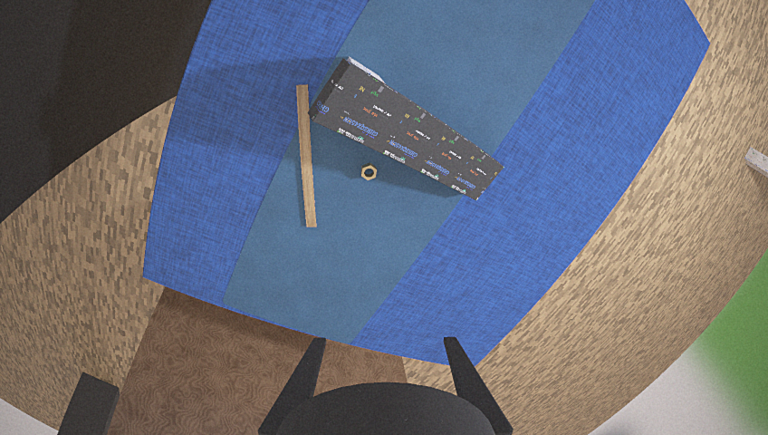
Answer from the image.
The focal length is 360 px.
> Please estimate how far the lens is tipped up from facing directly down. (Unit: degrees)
32
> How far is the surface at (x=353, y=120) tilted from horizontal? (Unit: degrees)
20
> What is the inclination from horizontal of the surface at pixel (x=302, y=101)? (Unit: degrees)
0
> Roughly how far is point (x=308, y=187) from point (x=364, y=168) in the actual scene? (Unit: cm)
6.8
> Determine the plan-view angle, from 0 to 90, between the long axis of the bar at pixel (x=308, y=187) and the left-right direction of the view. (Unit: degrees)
88
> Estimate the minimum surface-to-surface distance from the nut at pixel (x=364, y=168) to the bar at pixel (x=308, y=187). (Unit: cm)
5.4
